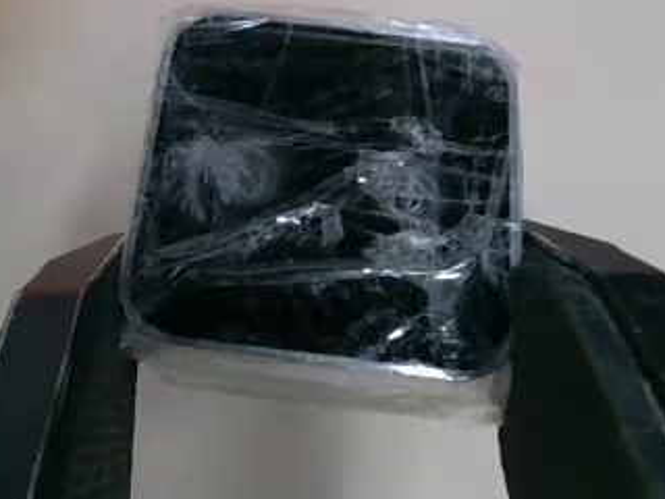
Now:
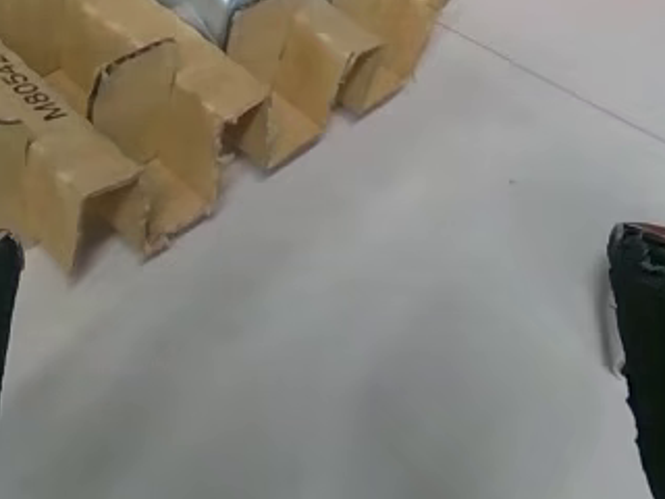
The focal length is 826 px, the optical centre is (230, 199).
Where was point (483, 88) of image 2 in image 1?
hidden
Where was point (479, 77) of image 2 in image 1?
hidden
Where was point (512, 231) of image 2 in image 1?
hidden
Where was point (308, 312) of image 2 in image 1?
out of view
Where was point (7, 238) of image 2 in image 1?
on the gripper
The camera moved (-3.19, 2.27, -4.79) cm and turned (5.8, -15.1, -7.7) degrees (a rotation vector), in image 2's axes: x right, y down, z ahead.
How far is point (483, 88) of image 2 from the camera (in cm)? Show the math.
Match in image 1: hidden, so can't triangulate
Depth by eye ≈ 28.6 cm
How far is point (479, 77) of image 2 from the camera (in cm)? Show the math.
Match in image 1: hidden, so can't triangulate
Depth by eye ≈ 28.9 cm
